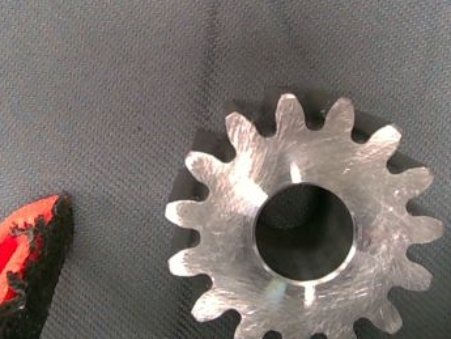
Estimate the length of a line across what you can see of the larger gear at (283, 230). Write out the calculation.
Actual size ≈ 3.6 cm
Edges: (199, 235), (439, 222)
Size in pixels = sqrt((439 - 199)^2 + (235 - 222)^2) = 240 px
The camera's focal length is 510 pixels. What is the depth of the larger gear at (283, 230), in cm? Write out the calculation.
Distance from the camera = focal length * actual size / size in pixels = 510 * 3.6 / 240 = 7.7 cm
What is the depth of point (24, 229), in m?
0.085
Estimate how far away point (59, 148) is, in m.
0.102
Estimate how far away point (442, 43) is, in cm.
10.0
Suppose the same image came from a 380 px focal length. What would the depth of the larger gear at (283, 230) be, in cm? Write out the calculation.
Distance from the camera = focal length * actual size / size in pixels = 380 * 3.6 / 240 = 5.7 cm
